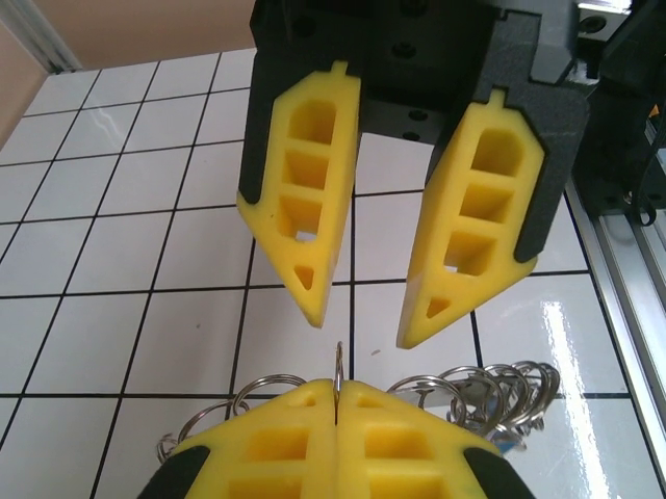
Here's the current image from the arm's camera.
What is the forward (approach-axis) distance from the jaw tips to the metal strip at (632, 304)?
[A] 202 mm
[B] 352 mm
=> A
For the next grasp on the metal strip at (632, 304), shift left or shift right?
[A] left
[B] right
=> B
